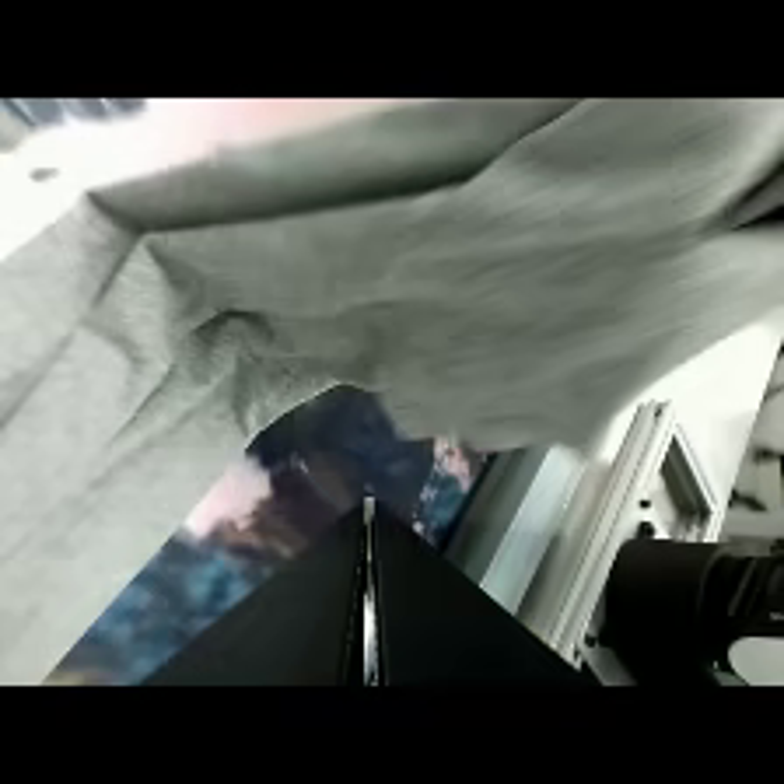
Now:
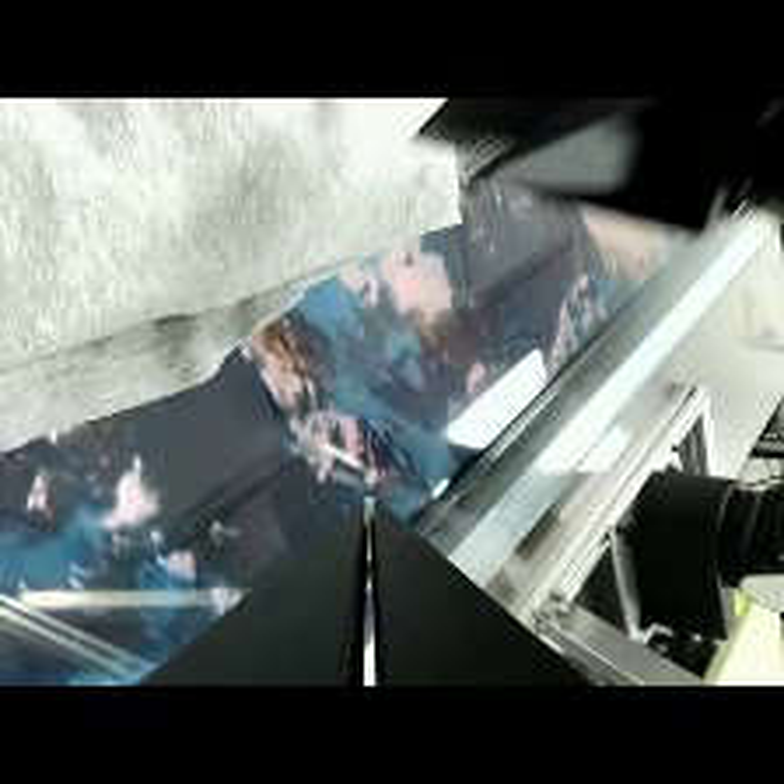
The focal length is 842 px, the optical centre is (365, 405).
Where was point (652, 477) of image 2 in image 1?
[621, 554]
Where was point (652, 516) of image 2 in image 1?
[629, 606]
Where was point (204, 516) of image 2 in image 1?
out of view
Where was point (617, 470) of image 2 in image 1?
[582, 553]
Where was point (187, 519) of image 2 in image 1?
out of view
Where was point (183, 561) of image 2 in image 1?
out of view
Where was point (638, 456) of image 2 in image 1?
[604, 526]
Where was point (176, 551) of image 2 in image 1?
out of view
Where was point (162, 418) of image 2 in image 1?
out of view
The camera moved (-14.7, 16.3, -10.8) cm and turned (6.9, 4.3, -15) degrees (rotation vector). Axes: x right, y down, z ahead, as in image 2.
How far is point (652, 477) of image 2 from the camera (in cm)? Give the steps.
In image 1: (621, 554)
Lens distortion: small
With the camera's turn undone = (621, 554) rotated by (-6.9, -4.3, 15) degrees = (500, 711)
Parallax in y = 711 - 477 = 234 px
Pixels from centre = 711 - 405 = 306 px
Depth = (focal length * move down - pixels from centre * move ahead) / parallax = (842 * 16.3 - 306 * (-10.8)) / 234 = (13724.6 - (-3304.8)) / 234 = 17029.4 / 234 = 72.8 cm
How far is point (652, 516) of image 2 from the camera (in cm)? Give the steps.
In image 1: (629, 606)
Lens distortion: small
With the camera's turn undone = (629, 606) rotated by (-6.9, -4.3, 15) degrees = (496, 767)
Parallax in y = 767 - 516 = 251 px
Pixels from centre = 767 - 405 = 362 px
Depth = (focal length * move down - pixels from centre * move ahead) / parallax = (842 * 16.3 - 362 * (-10.8)) / 251 = (13724.6 - (-3909.6)) / 251 = 17634.2 / 251 = 70.3 cm
